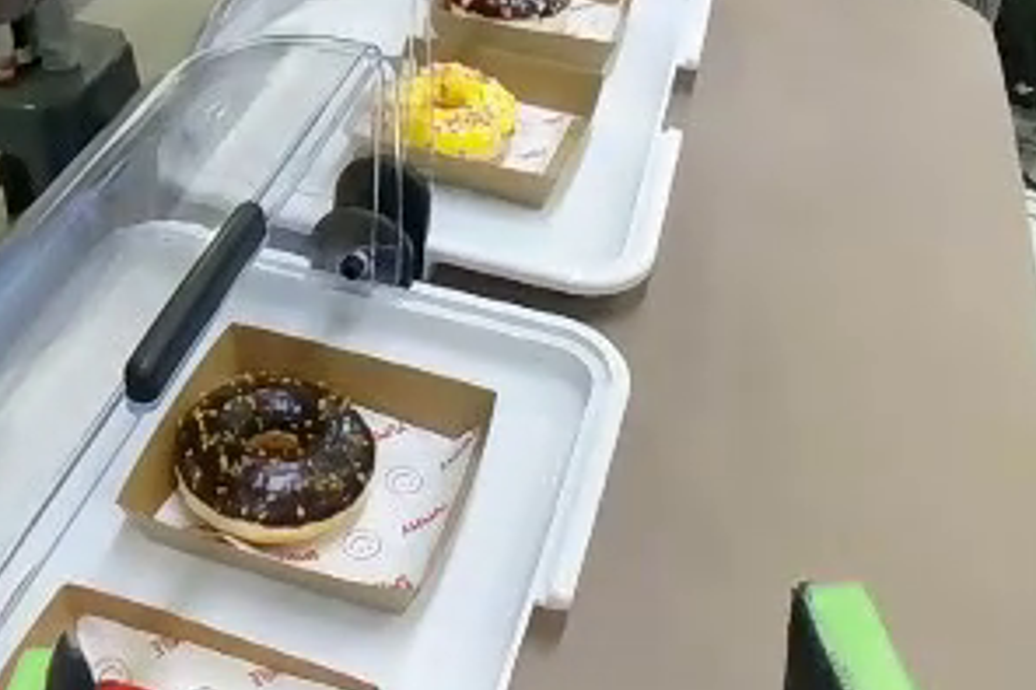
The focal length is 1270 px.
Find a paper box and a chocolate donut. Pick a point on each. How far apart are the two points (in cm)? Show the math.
Paper box: at (428, 418), depth ≈ 61.8 cm
Chocolate donut: at (274, 453), depth ≈ 57.6 cm
Difference in the image plane ≈ 7.4 cm
Depth difference = 61.8 - 57.6 = 4.2 cm
Distance = √(difference in the image plane² + depth difference²) = √(7.4² + 4.2²) = 8.5 cm
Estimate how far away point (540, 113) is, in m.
0.849
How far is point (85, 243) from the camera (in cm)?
45.1
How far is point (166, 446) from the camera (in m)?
0.580
